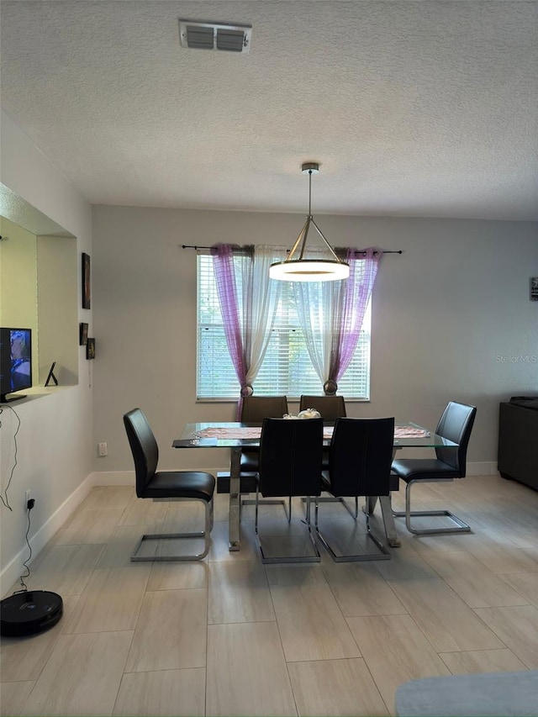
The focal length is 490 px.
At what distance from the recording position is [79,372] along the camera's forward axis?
410 cm

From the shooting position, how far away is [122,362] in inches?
182

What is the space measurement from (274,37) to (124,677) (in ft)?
8.74

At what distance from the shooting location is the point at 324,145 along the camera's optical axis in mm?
3070

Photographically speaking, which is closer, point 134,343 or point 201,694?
point 201,694

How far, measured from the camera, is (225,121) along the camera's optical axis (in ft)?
8.95

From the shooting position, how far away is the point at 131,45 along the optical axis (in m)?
2.02

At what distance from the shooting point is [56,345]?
397cm

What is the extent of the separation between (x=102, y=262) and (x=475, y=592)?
3.92 meters

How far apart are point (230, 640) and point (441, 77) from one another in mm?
2760

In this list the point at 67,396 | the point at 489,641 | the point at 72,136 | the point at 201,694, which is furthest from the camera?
the point at 67,396

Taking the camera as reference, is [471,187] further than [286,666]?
Yes

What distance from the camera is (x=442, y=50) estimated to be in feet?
6.66

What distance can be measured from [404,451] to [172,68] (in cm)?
406

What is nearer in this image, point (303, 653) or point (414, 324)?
point (303, 653)

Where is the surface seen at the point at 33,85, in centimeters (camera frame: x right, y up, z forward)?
(-112, 130, 234)

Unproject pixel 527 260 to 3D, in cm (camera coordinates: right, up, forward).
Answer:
(265, 100, 505)

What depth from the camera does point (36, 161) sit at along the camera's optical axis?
3096 millimetres

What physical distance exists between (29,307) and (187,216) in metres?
1.66

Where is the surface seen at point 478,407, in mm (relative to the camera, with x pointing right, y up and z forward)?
(2157, -501, 5062)

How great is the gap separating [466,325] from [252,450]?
109 inches

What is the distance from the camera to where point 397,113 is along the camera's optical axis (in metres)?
2.60

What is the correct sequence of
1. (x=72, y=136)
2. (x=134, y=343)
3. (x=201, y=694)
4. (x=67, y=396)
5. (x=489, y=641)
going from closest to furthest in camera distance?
(x=201, y=694), (x=489, y=641), (x=72, y=136), (x=67, y=396), (x=134, y=343)
